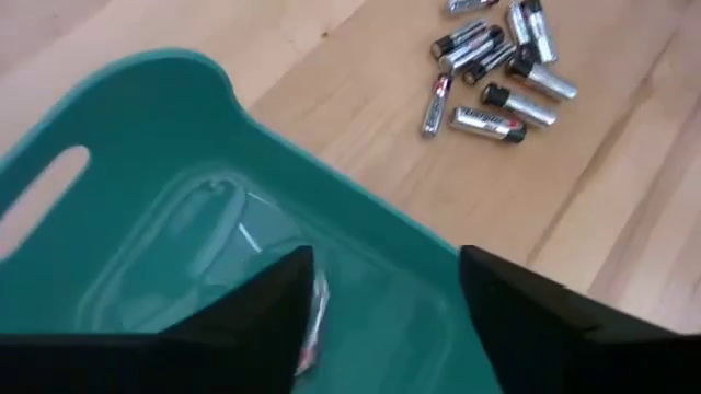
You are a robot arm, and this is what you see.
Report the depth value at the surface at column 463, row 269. 4.0 inches
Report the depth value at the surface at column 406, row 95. 8.9 inches
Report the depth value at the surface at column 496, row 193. 9.1 inches
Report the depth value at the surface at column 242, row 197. 7.6 inches
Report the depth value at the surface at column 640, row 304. 9.5 inches
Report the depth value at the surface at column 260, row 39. 8.3 inches
